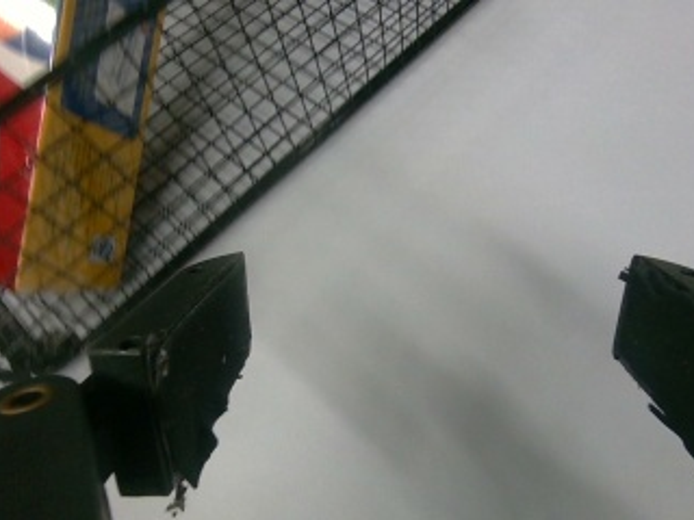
In camera coordinates, point <261, 213> has a depth of 22.6 centimeters.
Point <413, 83> lies at roughly 24.5 centimeters from the camera.
Point <187, 222> has a depth from the camera of 22.8 centimeters.
Point <619, 395> lies at roughly 16.8 centimeters from the camera.
Subtracting the depth of point <343, 412> from that of point <426, 89> gives 5.9 centimeters.
From point <426, 89> to point <547, 300> it is 12.5 centimeters.
In camera coordinates, point <547, 300> has a depth of 18.7 centimeters.
